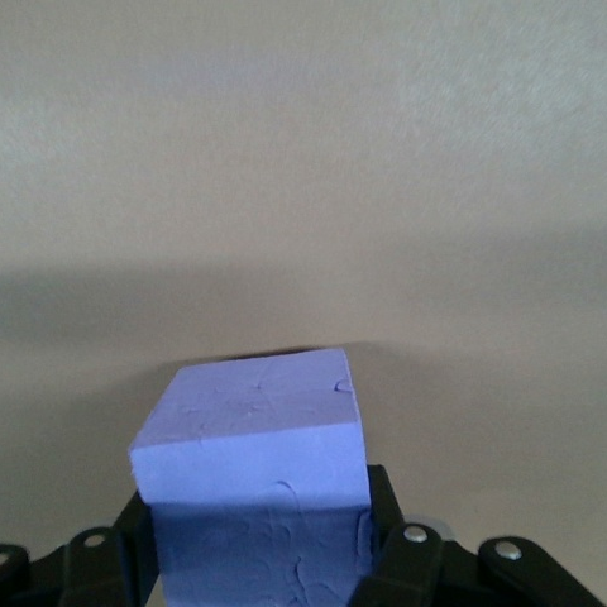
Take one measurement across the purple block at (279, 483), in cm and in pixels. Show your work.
Real size ~ 5.8 cm
Endpoints: (146, 500), (365, 473)
Apparent size = sqrt((365 - 146)**2 + (500 - 473)**2) = 221 px
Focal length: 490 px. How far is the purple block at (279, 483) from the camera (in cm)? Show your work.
Distance from the camera = focal length * real size / apparent size = 490 * 5.8 / 221 = 12.9 cm
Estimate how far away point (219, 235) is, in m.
0.19
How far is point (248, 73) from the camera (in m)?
0.17
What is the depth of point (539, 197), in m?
0.18
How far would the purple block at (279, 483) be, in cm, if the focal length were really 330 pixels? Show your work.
Distance from the camera = focal length * real size / apparent size = 330 * 5.8 / 221 = 8.7 cm
